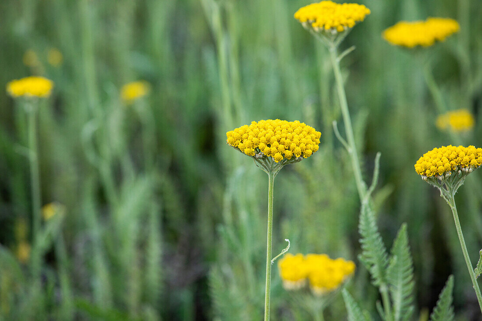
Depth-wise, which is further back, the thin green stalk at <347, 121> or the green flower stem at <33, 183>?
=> The green flower stem.
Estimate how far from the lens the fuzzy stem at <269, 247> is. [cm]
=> 41.0 centimetres.
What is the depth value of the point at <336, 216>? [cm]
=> 68.6 centimetres.
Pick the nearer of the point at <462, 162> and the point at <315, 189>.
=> The point at <462, 162>.
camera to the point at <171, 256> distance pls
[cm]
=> 85.2 centimetres.
